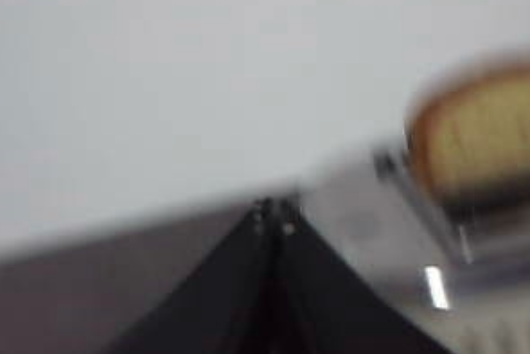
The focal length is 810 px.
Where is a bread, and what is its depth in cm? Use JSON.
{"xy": [523, 115], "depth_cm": 41.4}
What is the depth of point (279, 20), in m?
0.828
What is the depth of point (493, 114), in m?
0.415
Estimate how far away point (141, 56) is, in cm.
82.2
